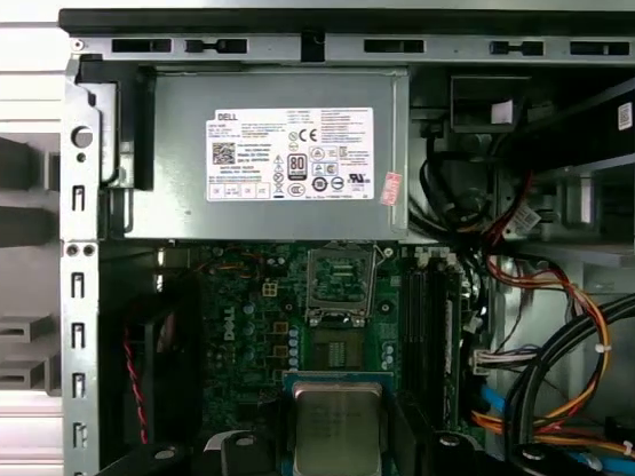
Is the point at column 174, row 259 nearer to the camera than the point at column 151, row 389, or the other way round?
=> The point at column 151, row 389
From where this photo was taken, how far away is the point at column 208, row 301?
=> 0.354 m
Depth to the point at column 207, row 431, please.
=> 0.356 m
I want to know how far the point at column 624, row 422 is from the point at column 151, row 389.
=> 0.349 m
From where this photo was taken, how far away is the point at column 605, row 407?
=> 0.370 m
